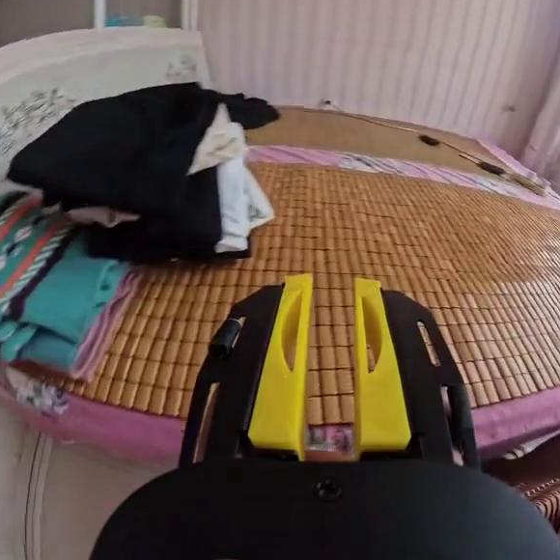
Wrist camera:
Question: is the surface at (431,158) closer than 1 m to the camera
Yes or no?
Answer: No

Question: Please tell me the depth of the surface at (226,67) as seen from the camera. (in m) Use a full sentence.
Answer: The surface at (226,67) has a depth from the camera of 1.96 m.

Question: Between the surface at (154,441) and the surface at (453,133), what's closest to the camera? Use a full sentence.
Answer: Comparing the surface at (154,441) with the surface at (453,133), the nearer to the camera is the surface at (154,441).

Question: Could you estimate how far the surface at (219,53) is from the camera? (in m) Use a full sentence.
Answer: Relative to the camera, the surface at (219,53) sits at a depth of 1.87 m.

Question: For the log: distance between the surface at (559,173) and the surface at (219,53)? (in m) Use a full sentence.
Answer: Going straight from the surface at (559,173) to the surface at (219,53) covers 3.36 m.

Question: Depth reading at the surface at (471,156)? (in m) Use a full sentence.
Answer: The z-distance from the camera to the surface at (471,156) is 1.49 m.

